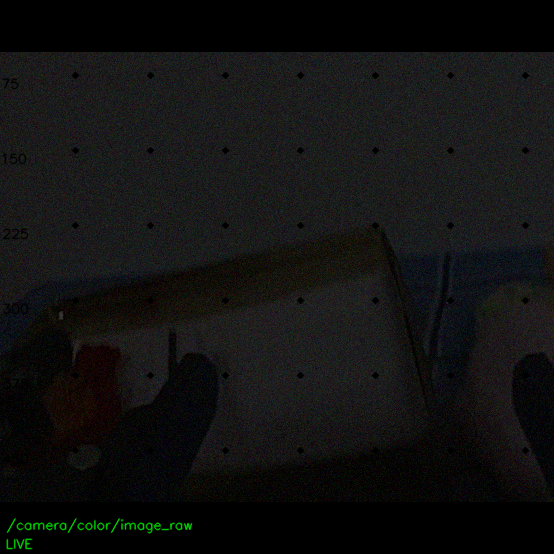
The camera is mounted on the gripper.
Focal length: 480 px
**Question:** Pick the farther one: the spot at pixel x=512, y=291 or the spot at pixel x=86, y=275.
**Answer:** The spot at pixel x=86, y=275.

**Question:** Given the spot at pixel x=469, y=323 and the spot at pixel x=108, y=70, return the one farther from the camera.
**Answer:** The spot at pixel x=108, y=70.

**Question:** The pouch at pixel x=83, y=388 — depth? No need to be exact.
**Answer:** 10 inches.

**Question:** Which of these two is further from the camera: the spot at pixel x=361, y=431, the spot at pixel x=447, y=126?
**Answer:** The spot at pixel x=447, y=126.

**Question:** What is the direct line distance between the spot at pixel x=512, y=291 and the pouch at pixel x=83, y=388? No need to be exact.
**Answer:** 10 inches.

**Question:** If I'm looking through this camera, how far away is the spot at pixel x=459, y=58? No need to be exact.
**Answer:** 10 inches.

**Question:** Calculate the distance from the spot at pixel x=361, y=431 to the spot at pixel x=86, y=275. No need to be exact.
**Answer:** 17 inches.

